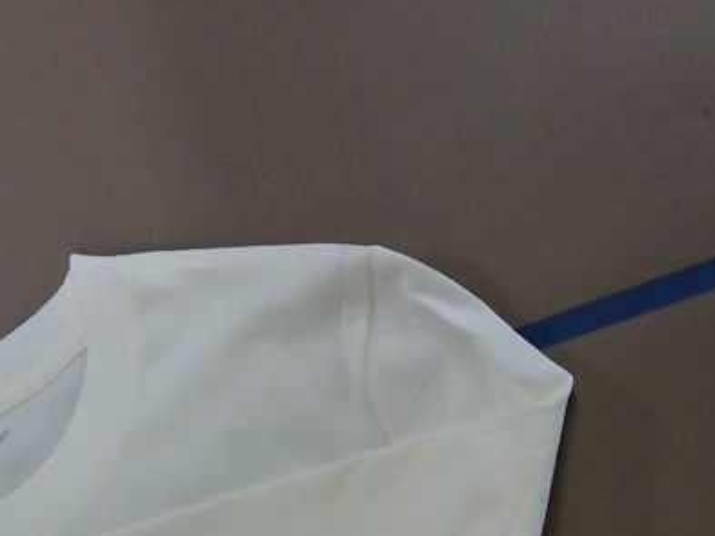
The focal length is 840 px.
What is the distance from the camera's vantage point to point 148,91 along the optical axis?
1.174ft

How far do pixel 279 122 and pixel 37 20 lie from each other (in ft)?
0.418

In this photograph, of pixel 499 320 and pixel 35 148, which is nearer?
pixel 499 320

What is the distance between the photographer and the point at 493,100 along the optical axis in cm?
30.6

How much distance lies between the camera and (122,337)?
0.351 metres

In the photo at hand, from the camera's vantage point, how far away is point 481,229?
0.306 metres

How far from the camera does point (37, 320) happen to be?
14.46 inches

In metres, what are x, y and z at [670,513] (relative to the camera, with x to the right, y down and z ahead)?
(0.106, 0.084, 0.279)

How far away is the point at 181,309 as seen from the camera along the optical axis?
0.344m

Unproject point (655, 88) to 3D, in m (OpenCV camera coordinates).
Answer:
(0.103, -0.062, 0.286)

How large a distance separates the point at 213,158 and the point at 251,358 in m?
0.083

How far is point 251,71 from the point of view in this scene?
0.341 meters

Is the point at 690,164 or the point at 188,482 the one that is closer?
the point at 690,164

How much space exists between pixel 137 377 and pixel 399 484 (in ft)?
0.385

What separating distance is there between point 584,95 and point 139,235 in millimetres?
188

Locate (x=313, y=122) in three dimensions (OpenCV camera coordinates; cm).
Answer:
(-1.7, -5.7, 33.1)

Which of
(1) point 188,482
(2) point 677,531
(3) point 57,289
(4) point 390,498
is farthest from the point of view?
(3) point 57,289

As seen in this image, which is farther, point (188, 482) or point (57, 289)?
point (57, 289)

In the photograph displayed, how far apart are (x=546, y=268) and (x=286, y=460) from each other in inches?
4.85

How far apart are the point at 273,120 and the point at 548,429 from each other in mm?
159

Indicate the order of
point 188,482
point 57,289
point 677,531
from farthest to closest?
point 57,289, point 188,482, point 677,531

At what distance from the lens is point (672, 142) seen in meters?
0.283

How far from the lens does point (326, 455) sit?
0.318m
